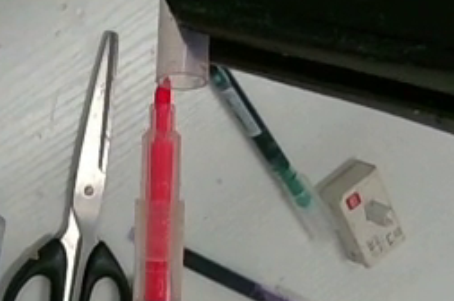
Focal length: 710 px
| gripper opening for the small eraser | 0.034 metres |
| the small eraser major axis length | 0.057 metres |
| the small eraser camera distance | 0.389 metres |
